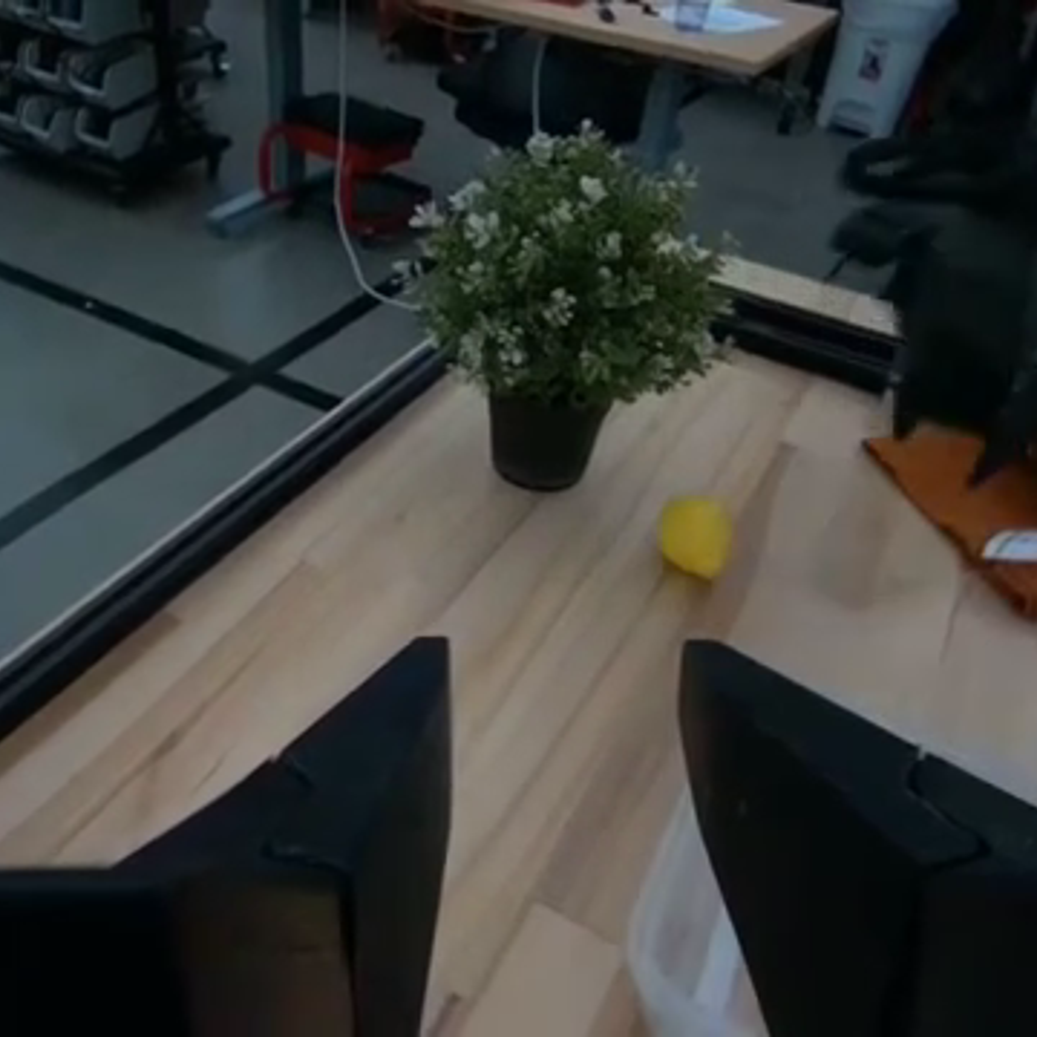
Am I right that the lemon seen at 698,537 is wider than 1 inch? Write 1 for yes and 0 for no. 1
